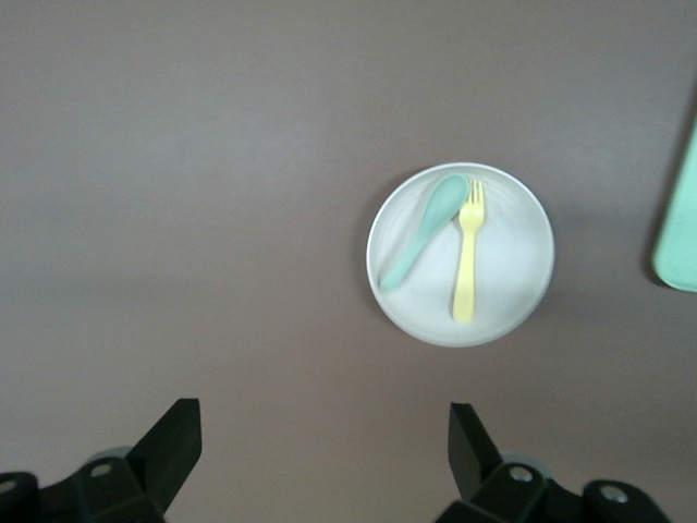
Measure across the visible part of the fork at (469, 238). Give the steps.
True span ≈ 15.4 cm
Edges: (465, 323), (472, 180)
Apparent span = sqrt((472 - 465)^2 + (323 - 180)^2) = 143 px
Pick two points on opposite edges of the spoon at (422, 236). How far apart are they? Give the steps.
True span ≈ 14.3 cm
Edges: (388, 290), (462, 174)
Apparent span = sqrt((462 - 388)^2 + (290 - 174)^2) = 138 px
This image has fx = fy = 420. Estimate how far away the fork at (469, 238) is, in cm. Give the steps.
Depth = focal length * true span / apparent span = 420 * 15.4 / 143 = 45.2 cm
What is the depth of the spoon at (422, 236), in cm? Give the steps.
Depth = focal length * true span / apparent span = 420 * 14.3 / 138 = 43.5 cm
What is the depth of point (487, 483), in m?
0.10
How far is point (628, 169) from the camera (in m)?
0.44
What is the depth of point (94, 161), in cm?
46.8
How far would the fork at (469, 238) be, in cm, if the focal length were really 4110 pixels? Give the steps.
Depth = focal length * true span / apparent span = 4110 * 15.4 / 143 = 442.6 cm
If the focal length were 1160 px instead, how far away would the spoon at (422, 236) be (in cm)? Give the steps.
Depth = focal length * true span / apparent span = 1160 * 14.3 / 138 = 120.2 cm
